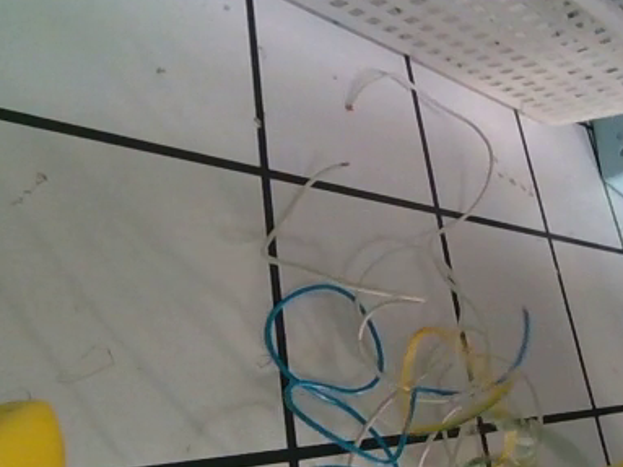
**What's the z-distance of the spot at [207, 74] from the camera, in cm? Reply in plain English.**
Maybe 24.2 cm.

**What's the z-distance of the spot at [106, 391] from the camera, in cm? Reply in plain English.**
Maybe 18.1 cm.

**What's the z-distance of the spot at [127, 173] from the camera, in cm? Reply in plain English.**
Maybe 20.8 cm.

**What's the z-distance of the spot at [332, 130] from the camera, in cm? Reply in plain English.**
Maybe 27.6 cm.

